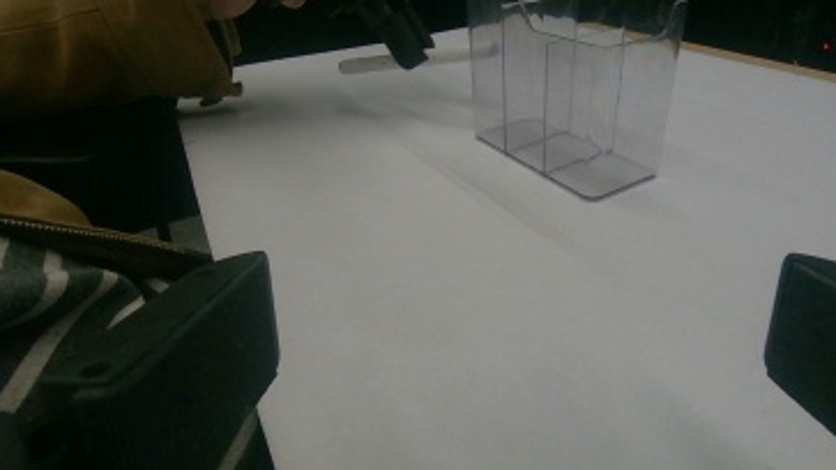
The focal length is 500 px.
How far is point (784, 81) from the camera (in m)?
0.449
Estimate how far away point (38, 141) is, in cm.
35.9
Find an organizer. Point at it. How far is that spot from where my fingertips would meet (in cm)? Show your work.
Where the fingertips would meet: at (503, 263), depth ≈ 11.2 cm
Organizer: at (572, 42), depth ≈ 25.3 cm
Ahead = object depth - fingertip depth = 25.3 - 11.2 = 14.1 cm
Right of the fingertips ≈ 4.6 cm
Down from the fingertips ≈ -10.4 cm
Total distance = √(ahead² + right² + down²) = √(14.1² + 4.6² + (-10.4)²) = 18.1 cm
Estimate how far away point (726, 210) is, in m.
0.276
